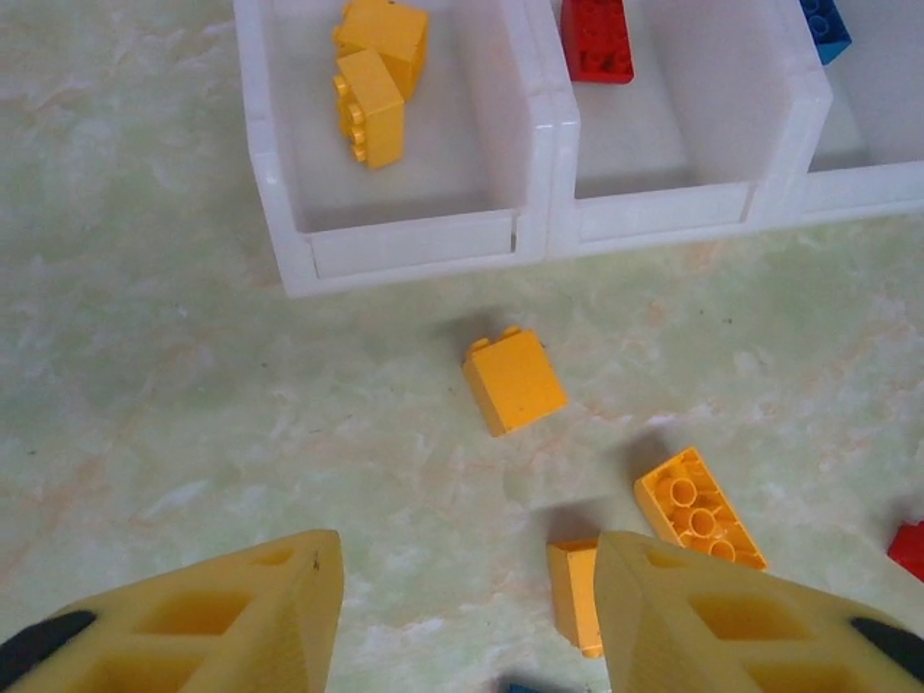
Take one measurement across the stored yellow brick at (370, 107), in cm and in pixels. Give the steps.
Physical span ~ 5.4 cm
Edge pixels: (363, 50), (378, 166)
Apparent span = sqrt((378 - 363)**2 + (166 - 50)**2) = 117 px
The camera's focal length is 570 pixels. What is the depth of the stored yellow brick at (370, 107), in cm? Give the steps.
Depth = focal length * physical span / apparent span = 570 * 5.4 / 117 = 26.3 cm
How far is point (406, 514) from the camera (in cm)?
26.2
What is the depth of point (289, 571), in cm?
7.5
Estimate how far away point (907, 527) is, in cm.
28.6
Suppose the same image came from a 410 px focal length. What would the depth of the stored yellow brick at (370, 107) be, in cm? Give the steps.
Depth = focal length * physical span / apparent span = 410 * 5.4 / 117 = 18.9 cm
